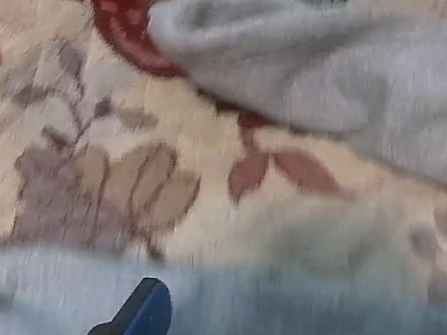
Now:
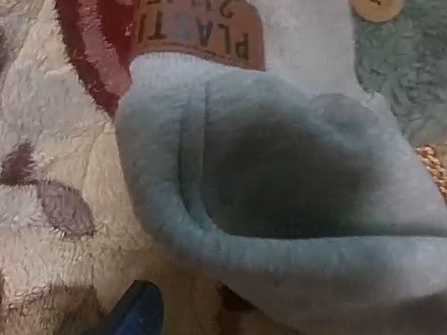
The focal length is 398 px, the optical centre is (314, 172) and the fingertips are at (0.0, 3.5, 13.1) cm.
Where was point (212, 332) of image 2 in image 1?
[237, 142]
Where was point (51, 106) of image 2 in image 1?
[114, 77]
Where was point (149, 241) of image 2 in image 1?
[188, 115]
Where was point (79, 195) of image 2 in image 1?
[143, 110]
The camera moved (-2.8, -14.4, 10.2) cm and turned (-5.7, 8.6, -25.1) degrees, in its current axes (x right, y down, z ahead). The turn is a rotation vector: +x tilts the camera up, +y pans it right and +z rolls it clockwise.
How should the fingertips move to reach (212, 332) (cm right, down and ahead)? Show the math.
Same point in image 1: (237, 142)
Lens distortion: significant, but it mostly cancels in the depth
With the camera's turn undone = (237, 142) rotated by (5.7, -8.6, 25.1) degrees = (203, 56)
Disparity in y = 56 − 332 = -276 px
Pixels from centre = 56 − 172 = -116 px
Depth = (focal length × move down − pixels from centre × move ahead) / disparity = (398 × (-14.4) − (-116) × 10.2) / (-276) = (-5731.2 − (-1183.2)) / (-276) = -4548 / (-276) = 16.5 cm
Right of the camera ≈ -4.6 cm
Down from the camera ≈ 7.2 cm
From the fingertips = (right, down, depth) − fingertips = (-4.6, 7.2, 16.5) − (0.0, 3.5, 13.1) = (-4.6, 3.7, 3.4) cm
Would the fingertips close on that exact spot? no
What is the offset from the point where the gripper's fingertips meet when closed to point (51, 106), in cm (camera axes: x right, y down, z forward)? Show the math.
Same point in image 1: (114, 77)
Lens distortion: too large to triangulate
Depth by eye ≈ 15.0 cm
Right of the camera ≈ -12.0 cm
Down from the camera ≈ -3.0 cm
From the fingertips = (right, down, depth) − fingertips = (-12.0, -3.0, 15.0) − (0.0, 3.5, 13.1) = (-12.0, -6.5, 1.9) cm
Would the fingertips close on that exact spot? no
